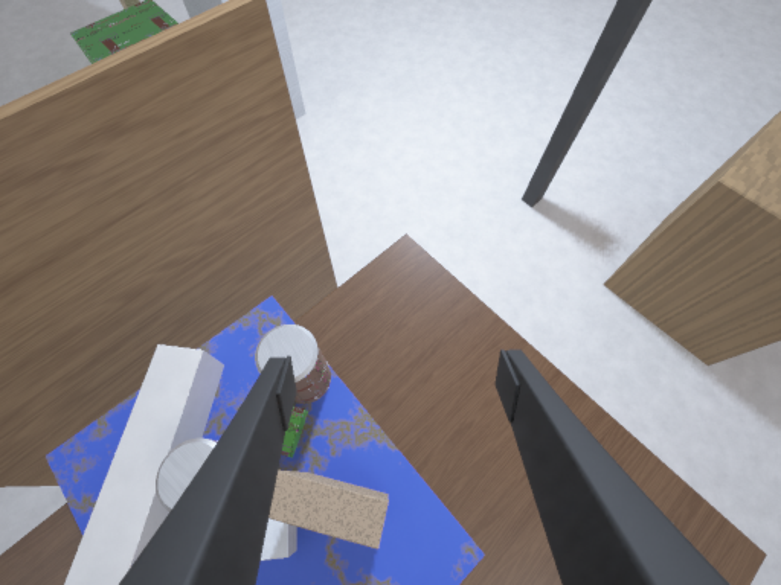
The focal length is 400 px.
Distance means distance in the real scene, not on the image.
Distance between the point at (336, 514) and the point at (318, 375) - 160 mm
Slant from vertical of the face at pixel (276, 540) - 90°
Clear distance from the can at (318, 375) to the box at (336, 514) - 81 mm
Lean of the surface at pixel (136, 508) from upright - 90°
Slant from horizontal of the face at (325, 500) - 0°
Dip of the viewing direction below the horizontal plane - 65°
